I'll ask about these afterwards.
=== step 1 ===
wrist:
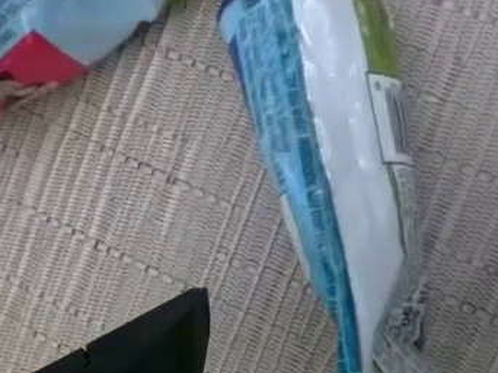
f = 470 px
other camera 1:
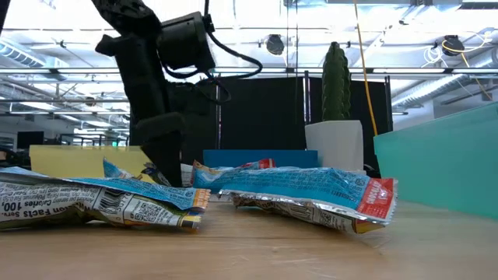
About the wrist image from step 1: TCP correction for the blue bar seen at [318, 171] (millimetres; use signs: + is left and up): (10, 32)
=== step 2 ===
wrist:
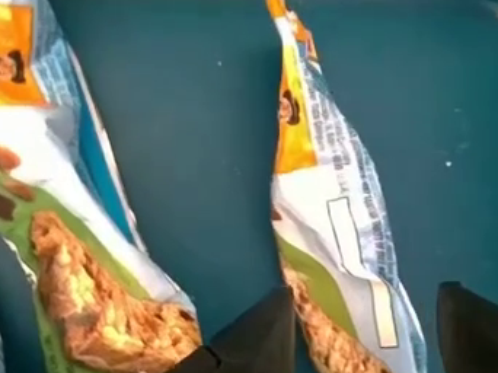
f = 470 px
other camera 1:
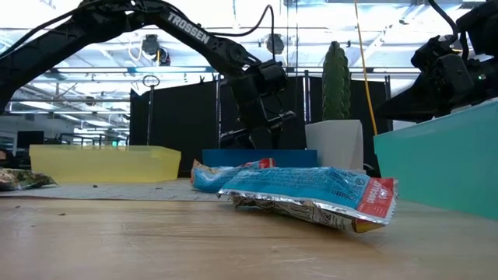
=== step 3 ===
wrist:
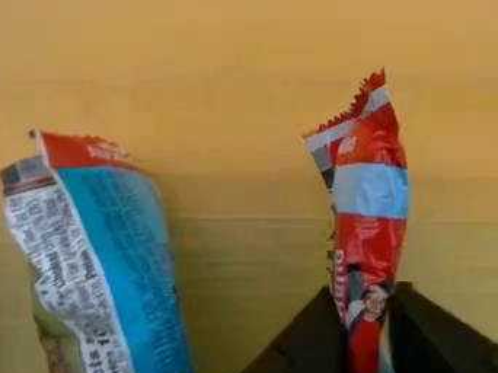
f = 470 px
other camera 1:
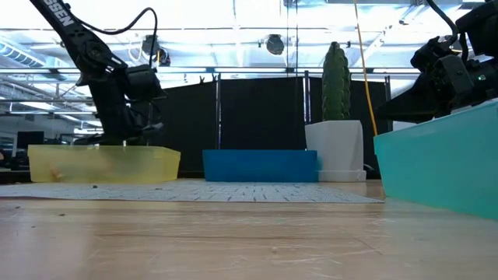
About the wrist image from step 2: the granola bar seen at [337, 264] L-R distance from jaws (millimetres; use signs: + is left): 5
